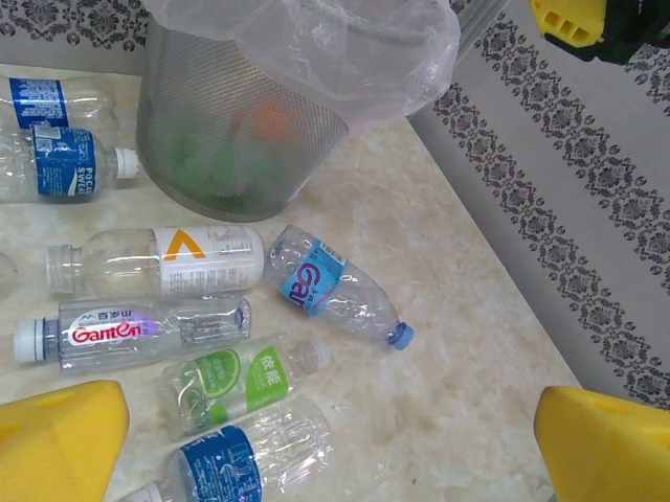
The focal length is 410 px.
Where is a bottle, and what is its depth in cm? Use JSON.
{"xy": [103, 335], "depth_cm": 31.4}
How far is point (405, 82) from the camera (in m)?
0.339
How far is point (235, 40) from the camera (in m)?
0.285
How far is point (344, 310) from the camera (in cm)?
46.0
